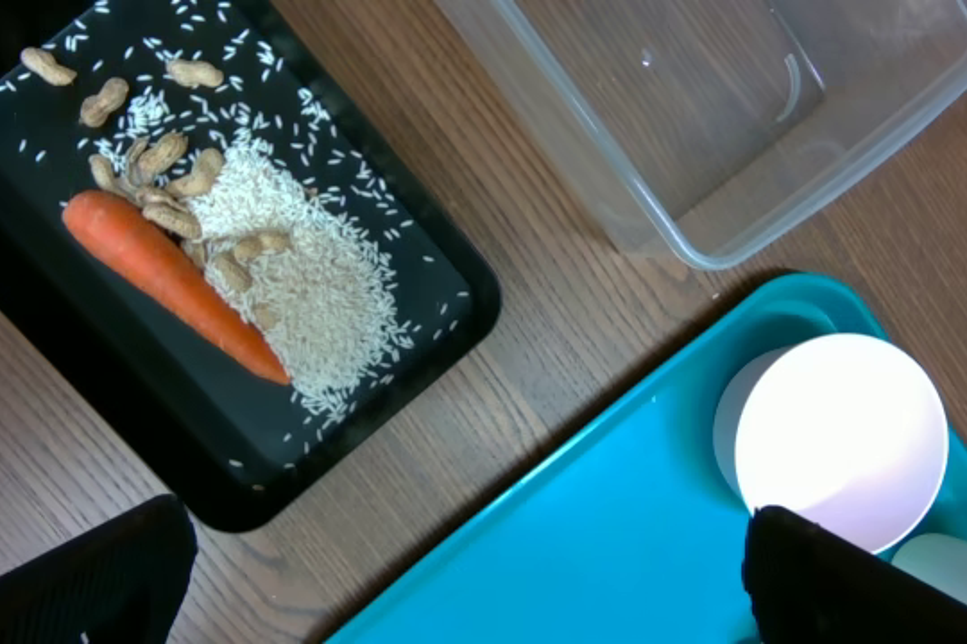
Distance from the jaw tips to the carrot at pixel column 120, row 238 along the approach axis?
Options: 67mm | 138mm | 198mm | 96mm
198mm
Which of the black tray at pixel column 188, row 408 and the cup at pixel column 830, row 430 is closer to the fingertips?
Options: the black tray | the cup
the black tray
Compute the lateral displacement of the carrot at pixel column 120, row 238 from the center of the fingertips.
Options: right by 169mm | left by 169mm
left by 169mm
